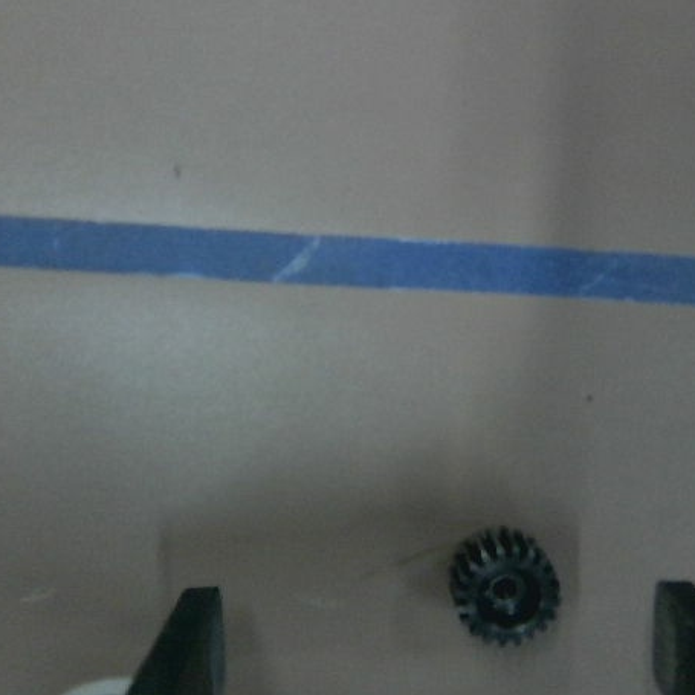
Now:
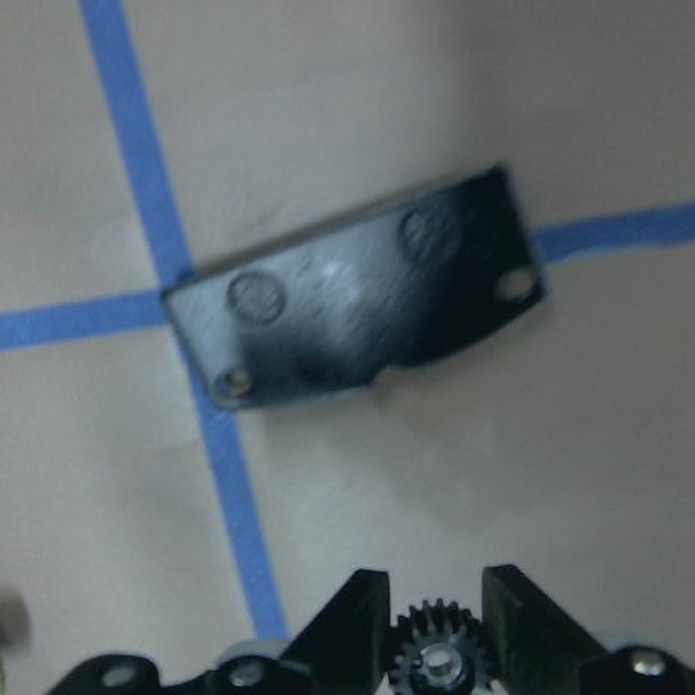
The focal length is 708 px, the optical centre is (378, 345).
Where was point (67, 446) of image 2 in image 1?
out of view
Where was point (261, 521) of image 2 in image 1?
out of view
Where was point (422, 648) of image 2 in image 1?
moved
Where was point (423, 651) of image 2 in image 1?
moved
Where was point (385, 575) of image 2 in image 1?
on the gripper
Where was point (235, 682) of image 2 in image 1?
on the gripper
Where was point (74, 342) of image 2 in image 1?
out of view
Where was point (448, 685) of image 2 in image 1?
moved
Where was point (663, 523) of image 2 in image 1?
out of view
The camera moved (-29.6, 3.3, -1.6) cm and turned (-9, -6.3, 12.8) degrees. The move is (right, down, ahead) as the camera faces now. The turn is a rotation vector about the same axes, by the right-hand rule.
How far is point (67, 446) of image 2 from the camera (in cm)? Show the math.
Same point in image 1: out of view, so can't triangulate
Estimated depth ≈ 19.2 cm
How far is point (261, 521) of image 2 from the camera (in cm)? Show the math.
Same point in image 1: out of view, so can't triangulate
Estimated depth ≈ 19.7 cm
